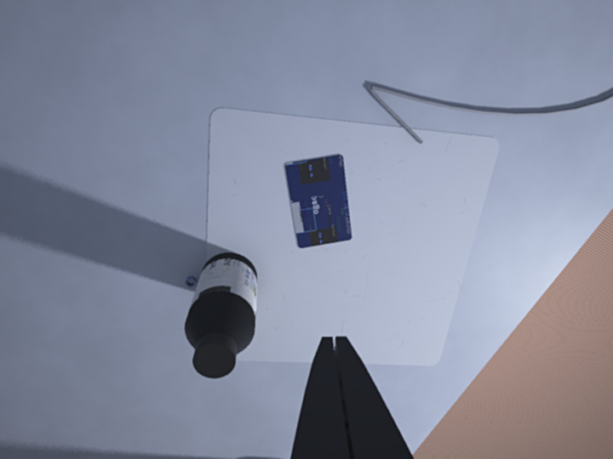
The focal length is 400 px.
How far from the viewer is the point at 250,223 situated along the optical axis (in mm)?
377

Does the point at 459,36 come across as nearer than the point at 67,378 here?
Yes

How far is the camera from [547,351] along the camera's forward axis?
4.813 ft

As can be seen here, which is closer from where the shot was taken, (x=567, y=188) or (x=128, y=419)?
(x=567, y=188)

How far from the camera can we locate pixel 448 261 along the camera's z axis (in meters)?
0.41

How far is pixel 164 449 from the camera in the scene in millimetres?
468

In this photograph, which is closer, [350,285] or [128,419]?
[350,285]

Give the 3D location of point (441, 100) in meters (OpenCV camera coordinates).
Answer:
(0.121, -0.115, 0.353)

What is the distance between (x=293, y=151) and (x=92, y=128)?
17.1 cm

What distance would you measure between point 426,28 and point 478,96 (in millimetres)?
76

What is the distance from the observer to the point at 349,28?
1.067 feet

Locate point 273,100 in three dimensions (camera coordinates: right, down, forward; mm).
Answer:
(-28, -111, 340)

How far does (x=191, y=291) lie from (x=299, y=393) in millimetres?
177

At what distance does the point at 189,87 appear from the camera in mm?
330

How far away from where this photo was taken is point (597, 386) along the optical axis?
1.56m

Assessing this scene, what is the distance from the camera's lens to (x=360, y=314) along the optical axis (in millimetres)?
426

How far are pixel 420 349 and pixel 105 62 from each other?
16.51 inches
